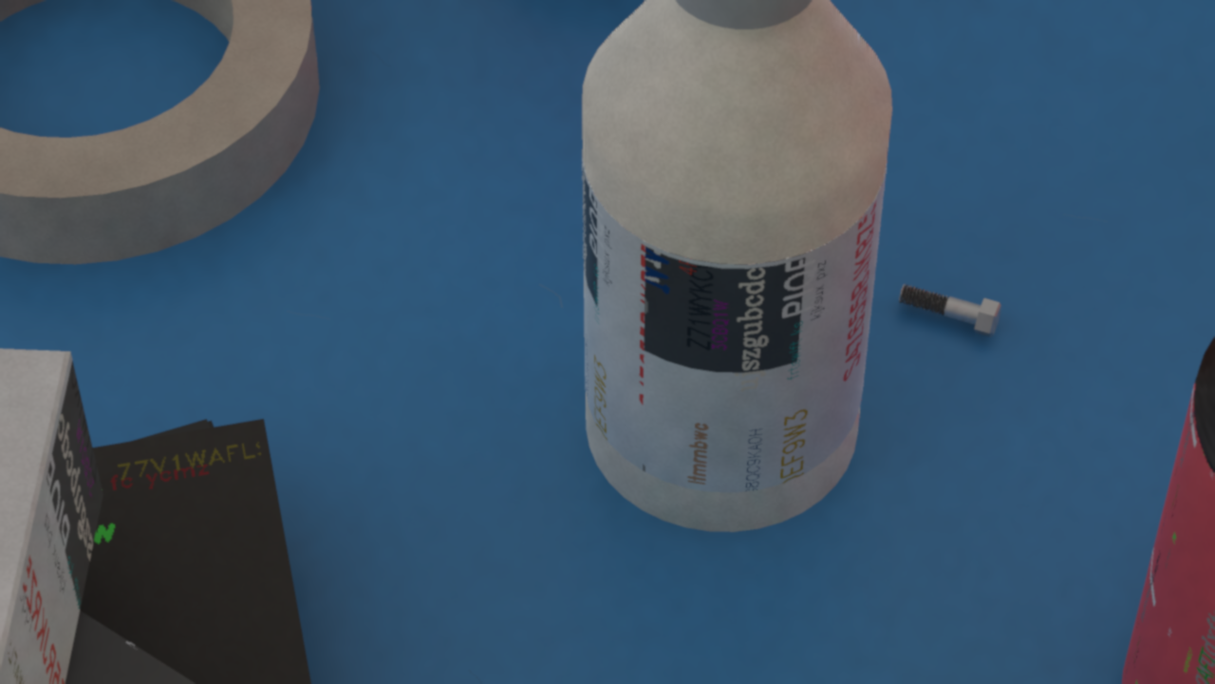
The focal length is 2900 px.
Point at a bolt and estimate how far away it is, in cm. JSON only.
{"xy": [955, 308], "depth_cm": 68.8}
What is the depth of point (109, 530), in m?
0.611
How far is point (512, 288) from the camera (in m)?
0.700
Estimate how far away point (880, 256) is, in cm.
70.6
